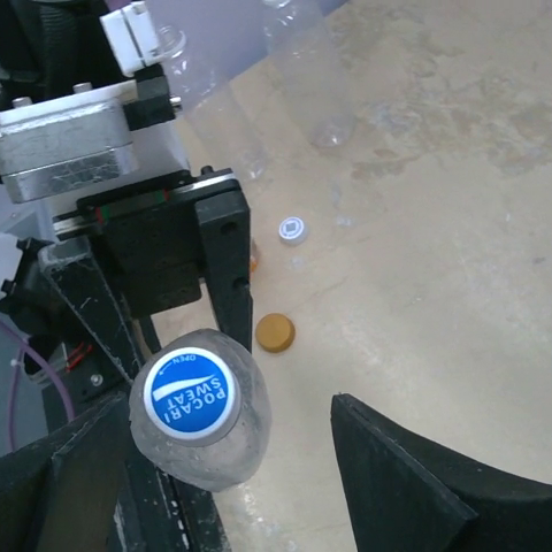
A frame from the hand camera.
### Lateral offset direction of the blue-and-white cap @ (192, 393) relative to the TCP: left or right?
Left

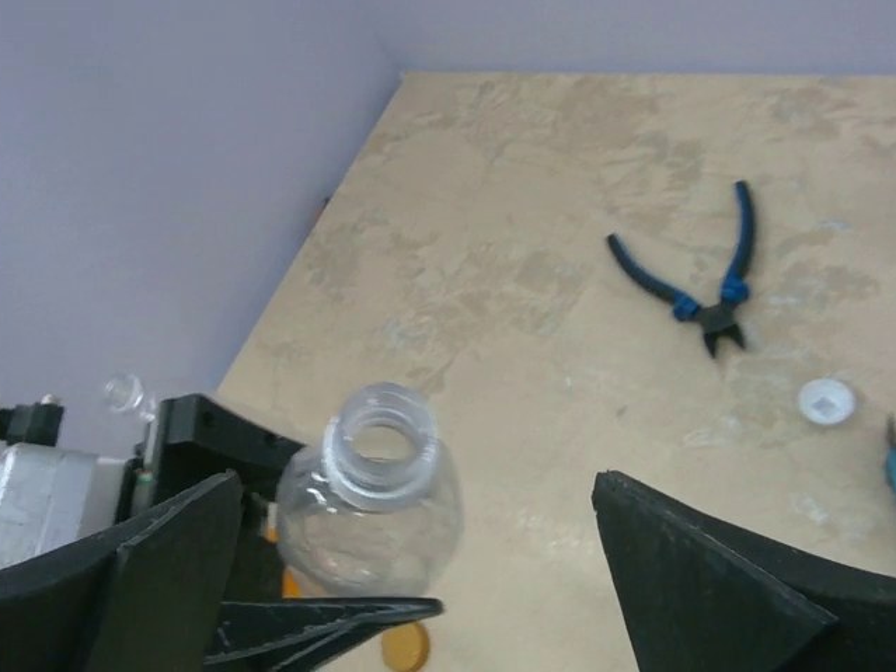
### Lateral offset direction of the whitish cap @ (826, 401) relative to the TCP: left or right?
Right

